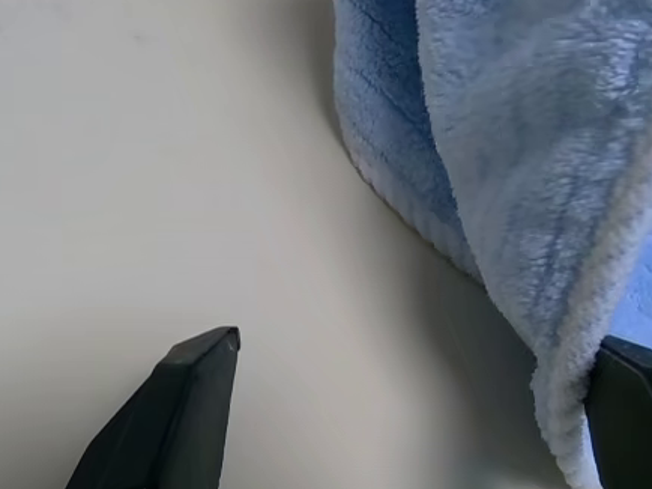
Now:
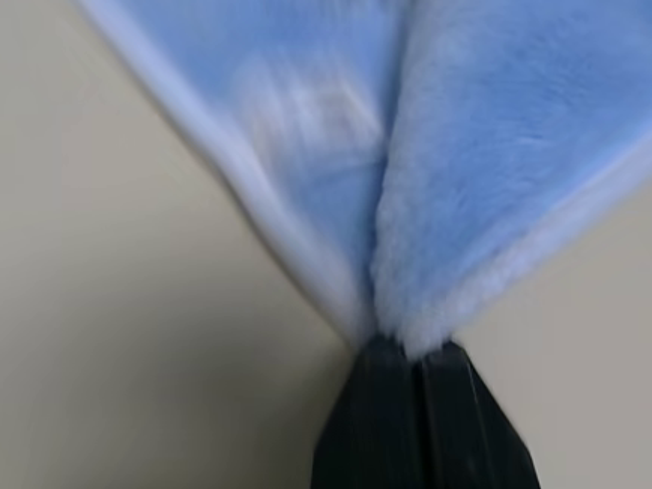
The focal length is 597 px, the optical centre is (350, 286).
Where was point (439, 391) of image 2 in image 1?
on the gripper
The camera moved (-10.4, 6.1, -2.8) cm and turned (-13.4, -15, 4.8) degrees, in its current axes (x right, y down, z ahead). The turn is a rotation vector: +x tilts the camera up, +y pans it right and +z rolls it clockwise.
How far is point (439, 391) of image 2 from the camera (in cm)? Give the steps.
Match in image 1: it moves with the camera, so can't triangulate
Estimated depth ≈ 9.3 cm
